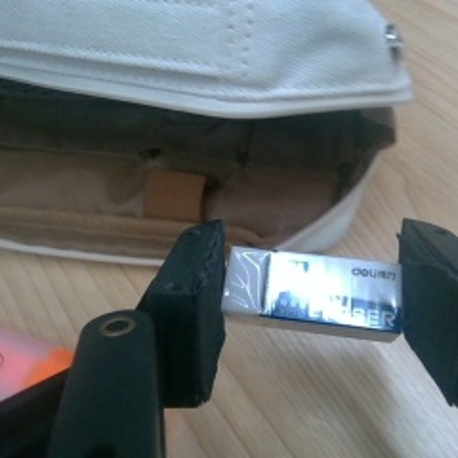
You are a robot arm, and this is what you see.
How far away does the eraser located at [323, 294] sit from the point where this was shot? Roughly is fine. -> roughly 3 inches
